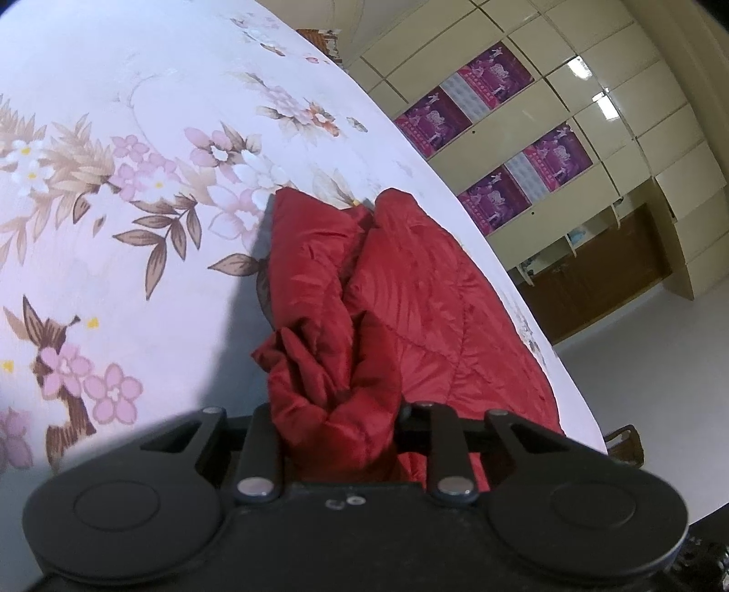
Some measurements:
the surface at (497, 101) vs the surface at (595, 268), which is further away surface at (595, 268)
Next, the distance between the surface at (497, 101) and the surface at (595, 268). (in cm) 179
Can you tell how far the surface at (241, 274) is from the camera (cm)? 16
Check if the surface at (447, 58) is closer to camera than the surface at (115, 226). no
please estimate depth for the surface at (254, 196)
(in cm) 20
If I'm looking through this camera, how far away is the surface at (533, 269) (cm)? 286
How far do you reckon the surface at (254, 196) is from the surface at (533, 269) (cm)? 316
